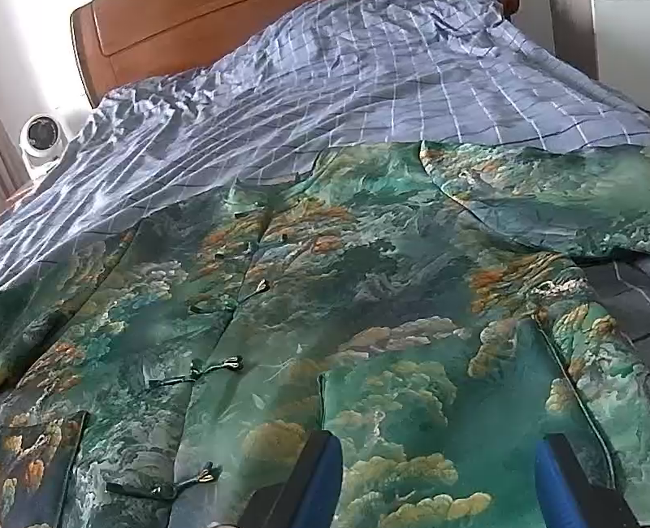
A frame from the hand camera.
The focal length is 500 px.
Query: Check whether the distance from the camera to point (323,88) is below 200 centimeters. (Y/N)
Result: Y
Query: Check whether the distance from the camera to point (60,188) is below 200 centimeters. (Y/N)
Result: Y
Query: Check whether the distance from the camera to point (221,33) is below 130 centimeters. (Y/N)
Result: N
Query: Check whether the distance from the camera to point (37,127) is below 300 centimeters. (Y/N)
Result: Y
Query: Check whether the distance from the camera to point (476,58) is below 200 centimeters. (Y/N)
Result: Y
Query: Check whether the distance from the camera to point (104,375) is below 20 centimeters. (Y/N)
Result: N
